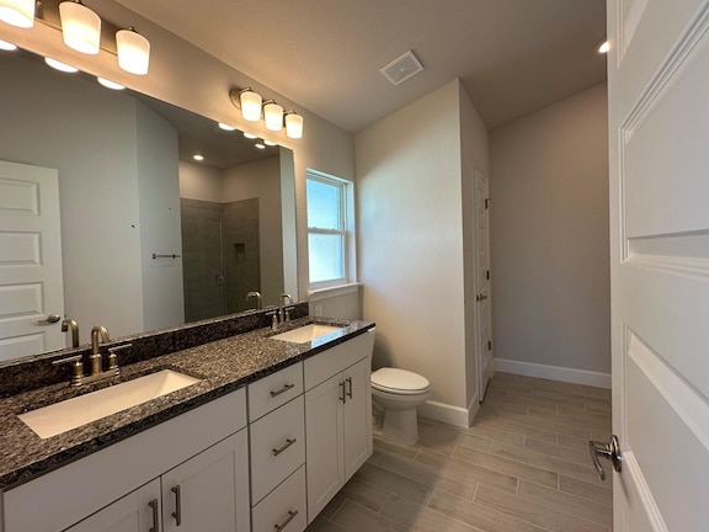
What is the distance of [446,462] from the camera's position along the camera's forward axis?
80.9 inches

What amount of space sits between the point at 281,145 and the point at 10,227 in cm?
141

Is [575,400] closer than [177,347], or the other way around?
[177,347]

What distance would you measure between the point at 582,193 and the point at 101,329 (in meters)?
3.63

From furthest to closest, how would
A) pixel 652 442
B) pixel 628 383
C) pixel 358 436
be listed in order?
1. pixel 358 436
2. pixel 628 383
3. pixel 652 442

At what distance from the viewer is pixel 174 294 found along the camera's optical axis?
1.62 metres

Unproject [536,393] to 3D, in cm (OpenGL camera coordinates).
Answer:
(169, -117, -291)

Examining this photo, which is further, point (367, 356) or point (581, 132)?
point (581, 132)

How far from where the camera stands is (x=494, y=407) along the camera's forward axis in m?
2.71

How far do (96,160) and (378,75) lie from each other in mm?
1672

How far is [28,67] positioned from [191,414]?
135 centimetres

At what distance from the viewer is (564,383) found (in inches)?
120

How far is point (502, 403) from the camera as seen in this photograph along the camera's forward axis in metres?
2.77

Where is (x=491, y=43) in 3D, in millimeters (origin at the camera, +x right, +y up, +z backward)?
(867, 1399, -1922)

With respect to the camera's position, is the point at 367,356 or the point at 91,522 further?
the point at 367,356

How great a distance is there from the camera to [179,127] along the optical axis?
5.34ft

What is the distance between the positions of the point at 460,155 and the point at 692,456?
88.7 inches

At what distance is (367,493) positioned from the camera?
1836 millimetres

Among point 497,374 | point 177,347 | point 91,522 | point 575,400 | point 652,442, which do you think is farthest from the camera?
point 497,374

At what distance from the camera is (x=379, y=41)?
5.82 feet

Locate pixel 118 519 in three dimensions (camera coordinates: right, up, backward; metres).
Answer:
(-0.63, -0.67, -0.89)

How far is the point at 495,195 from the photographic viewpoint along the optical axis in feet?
11.0

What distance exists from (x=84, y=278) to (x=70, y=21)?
3.13 ft
